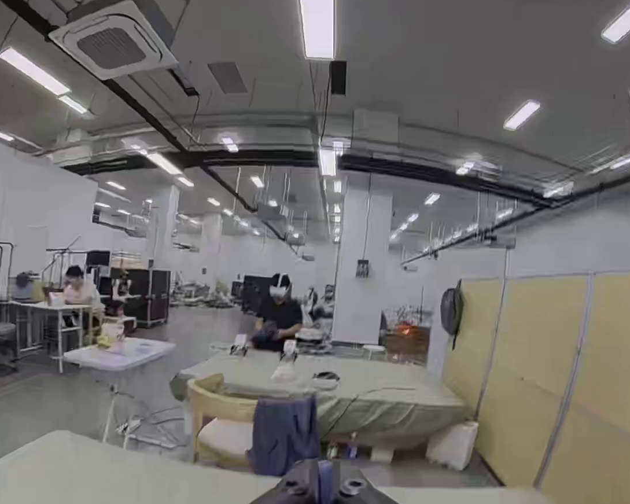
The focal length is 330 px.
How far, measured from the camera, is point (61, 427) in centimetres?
175.5

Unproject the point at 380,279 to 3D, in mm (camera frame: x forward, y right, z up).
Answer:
(6755, 1363, -549)

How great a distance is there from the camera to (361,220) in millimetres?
6925

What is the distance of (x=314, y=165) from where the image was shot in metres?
6.634

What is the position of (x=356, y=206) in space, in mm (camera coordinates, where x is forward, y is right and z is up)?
(6981, 862, 977)

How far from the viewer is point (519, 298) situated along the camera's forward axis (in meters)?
1.967

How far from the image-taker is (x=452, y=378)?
110.06 inches

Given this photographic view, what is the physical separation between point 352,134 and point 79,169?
6.616 metres

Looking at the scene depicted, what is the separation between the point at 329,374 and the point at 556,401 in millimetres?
1506

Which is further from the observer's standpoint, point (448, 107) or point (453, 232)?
point (453, 232)

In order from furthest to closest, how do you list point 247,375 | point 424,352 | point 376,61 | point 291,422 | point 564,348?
point 424,352, point 376,61, point 247,375, point 564,348, point 291,422

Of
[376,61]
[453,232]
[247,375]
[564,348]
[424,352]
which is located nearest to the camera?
[564,348]

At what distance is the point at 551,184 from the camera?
7.213 meters

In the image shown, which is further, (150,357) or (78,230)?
(78,230)

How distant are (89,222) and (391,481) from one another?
23.648ft

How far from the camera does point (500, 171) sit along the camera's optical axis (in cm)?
710.6

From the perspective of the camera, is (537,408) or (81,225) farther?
(81,225)

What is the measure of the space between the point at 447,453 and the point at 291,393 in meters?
1.160

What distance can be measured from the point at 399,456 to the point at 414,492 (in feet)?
4.145

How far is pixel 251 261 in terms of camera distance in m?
8.777

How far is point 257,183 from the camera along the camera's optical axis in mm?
8837

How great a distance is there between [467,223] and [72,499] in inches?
388.95

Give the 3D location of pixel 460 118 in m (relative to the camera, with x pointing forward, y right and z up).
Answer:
(6.656, 3.170, 3.147)
